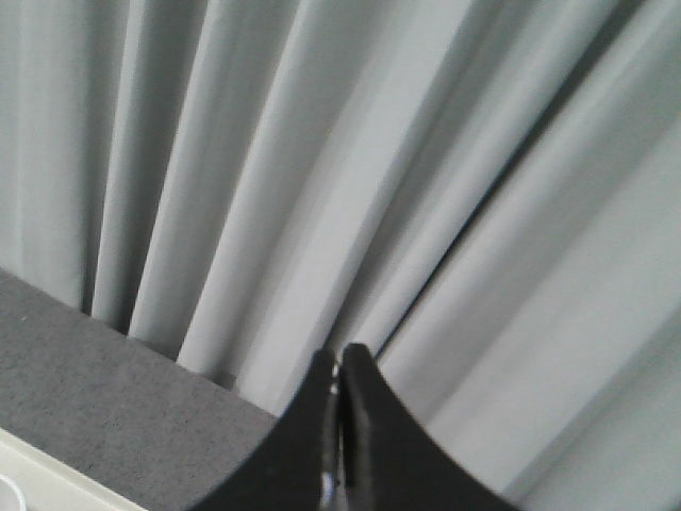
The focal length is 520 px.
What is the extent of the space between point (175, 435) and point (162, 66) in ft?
1.46

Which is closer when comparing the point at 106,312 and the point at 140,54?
the point at 140,54

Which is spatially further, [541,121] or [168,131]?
[168,131]

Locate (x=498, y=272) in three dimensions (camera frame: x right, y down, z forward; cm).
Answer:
(17.7, 3.2, 57.7)

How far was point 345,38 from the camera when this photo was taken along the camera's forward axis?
1.731ft

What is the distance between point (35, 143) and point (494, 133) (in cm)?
54.9

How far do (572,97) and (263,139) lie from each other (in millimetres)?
310

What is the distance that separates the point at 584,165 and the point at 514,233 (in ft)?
0.30

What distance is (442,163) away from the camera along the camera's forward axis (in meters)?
0.57

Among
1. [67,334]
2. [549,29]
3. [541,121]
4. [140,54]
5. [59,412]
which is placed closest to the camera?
[549,29]

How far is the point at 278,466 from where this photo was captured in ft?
0.23

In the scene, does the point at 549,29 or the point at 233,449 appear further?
the point at 233,449

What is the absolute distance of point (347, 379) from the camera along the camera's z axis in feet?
0.32

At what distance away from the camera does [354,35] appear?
0.53m

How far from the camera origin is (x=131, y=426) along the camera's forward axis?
2.122 ft

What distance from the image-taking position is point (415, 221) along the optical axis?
59.3cm

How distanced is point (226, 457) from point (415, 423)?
64.4 centimetres

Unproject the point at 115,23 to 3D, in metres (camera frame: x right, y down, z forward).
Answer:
(-0.248, -0.245, 0.591)

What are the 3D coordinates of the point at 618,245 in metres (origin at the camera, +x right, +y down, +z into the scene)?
(0.295, 0.002, 0.553)

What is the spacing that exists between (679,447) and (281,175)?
1.830 feet

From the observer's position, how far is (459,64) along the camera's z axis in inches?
19.99

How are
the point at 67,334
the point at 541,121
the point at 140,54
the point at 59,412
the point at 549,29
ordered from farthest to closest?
the point at 67,334 → the point at 59,412 → the point at 140,54 → the point at 541,121 → the point at 549,29

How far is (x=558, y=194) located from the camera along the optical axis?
0.53 metres
